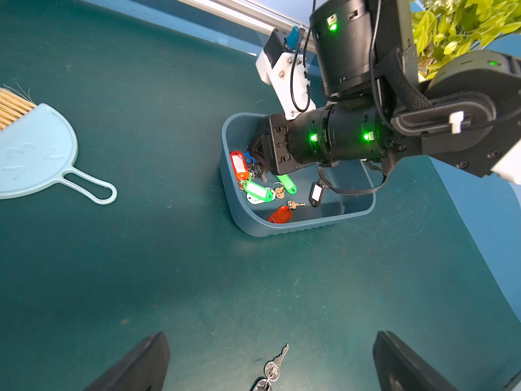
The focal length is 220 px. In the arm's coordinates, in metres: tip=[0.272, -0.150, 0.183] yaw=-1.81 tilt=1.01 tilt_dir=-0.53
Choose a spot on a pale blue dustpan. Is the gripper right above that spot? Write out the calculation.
Pale blue dustpan: at (24, 160)
Where the gripper would land: (204, 331)
Gap right in the picture ≈ -0.200 m
Gap up in the picture ≈ 0.146 m
Picture right, in the arm's axes = (cos(yaw), sin(yaw)) = (cos(-1.81), sin(-1.81)) = (-0.237, -0.972)
Picture up, in the arm's axes = (-sin(yaw), cos(yaw)) = (0.972, -0.237)
Move = gap right × picture right + gap up × picture up = -0.200 × (-0.237, -0.972) + 0.146 × (0.972, -0.237) = (0.189, 0.160) m
Goal = tip + move = (0.272, -0.150) + (0.189, 0.160) = (0.461, 0.010) m
Length of the move = √(0.189² + 0.160²) = 0.248 m
Lined up (within 0.02 m)? 0.248 ≥ 0.02, so no
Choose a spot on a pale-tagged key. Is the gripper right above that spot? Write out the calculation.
Pale-tagged key: at (272, 368)
Where the gripper would land: (204, 331)
Gap right in the picture ≈ 0.080 m
Gap up in the picture ≈ -0.036 m
Picture right, in the arm's axes = (cos(yaw), sin(yaw)) = (cos(-1.81), sin(-1.81)) = (-0.237, -0.972)
Picture up, in the arm's axes = (-sin(yaw), cos(yaw)) = (0.972, -0.237)
Move = gap right × picture right + gap up × picture up = 0.080 × (-0.237, -0.972) + (-0.036) × (0.972, -0.237) = (-0.054, -0.069) m
Goal = tip + move = (0.272, -0.150) + (-0.054, -0.069) = (0.218, -0.219) m
Length of the move = √((-0.054)² + (-0.069)²) = 0.088 m
Lined up (within 0.02 m)? 0.088 ≥ 0.02, so no
